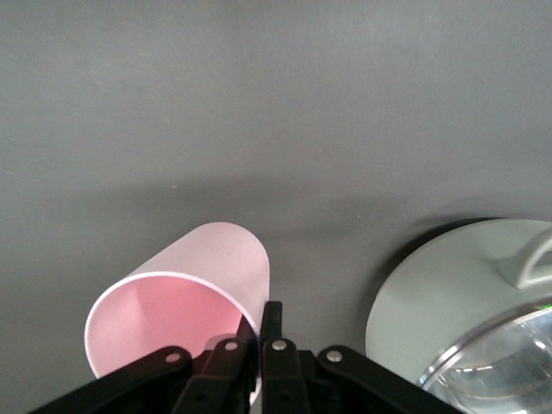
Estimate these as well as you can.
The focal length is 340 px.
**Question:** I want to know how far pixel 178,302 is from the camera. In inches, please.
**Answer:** 7.5 in

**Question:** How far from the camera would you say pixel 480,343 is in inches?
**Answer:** 8.4 in

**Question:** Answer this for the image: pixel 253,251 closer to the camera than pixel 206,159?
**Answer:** yes

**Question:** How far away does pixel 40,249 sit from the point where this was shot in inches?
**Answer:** 13.7 in

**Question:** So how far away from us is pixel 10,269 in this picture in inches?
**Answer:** 14.1 in

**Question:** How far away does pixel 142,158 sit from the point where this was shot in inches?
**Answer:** 12.3 in

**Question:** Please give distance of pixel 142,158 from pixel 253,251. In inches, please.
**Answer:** 7.5 in

